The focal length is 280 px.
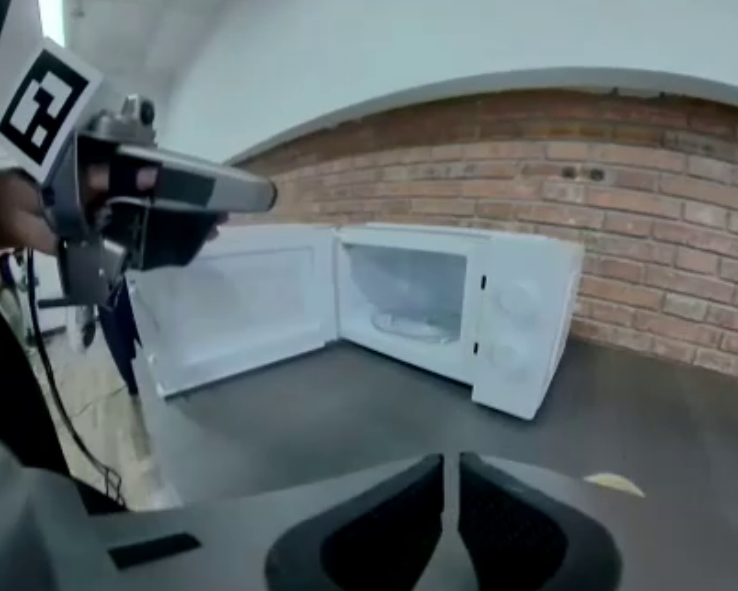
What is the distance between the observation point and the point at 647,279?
1.470 ft

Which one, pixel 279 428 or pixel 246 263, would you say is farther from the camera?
pixel 246 263

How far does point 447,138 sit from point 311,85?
0.633 meters

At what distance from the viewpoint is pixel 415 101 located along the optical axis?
781mm

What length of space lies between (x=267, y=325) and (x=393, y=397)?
267mm

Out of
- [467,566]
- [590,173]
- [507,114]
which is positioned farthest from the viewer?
[507,114]

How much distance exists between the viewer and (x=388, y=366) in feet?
1.677

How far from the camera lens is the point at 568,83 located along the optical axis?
46.7 centimetres

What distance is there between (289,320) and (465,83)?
72.5 cm

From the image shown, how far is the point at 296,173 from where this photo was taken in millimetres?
1362

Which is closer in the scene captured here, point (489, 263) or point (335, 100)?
point (489, 263)

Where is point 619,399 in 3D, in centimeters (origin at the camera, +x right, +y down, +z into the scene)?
(41.5, 17.6, 32.2)

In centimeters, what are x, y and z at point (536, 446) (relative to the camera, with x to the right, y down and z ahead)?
(20.2, 19.3, 27.3)

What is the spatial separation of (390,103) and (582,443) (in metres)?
1.022

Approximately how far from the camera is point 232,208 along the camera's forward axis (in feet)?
0.584

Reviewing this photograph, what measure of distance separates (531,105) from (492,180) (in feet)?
0.781

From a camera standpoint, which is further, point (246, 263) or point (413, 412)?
point (246, 263)

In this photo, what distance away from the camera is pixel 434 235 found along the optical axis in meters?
0.399

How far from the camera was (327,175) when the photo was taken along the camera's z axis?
119.7cm

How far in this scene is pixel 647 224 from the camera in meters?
0.433

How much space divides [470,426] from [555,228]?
0.568 metres

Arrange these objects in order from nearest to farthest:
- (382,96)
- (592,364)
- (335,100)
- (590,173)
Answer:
(592,364)
(590,173)
(382,96)
(335,100)

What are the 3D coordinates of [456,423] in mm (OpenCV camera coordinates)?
(113, 176, 341)
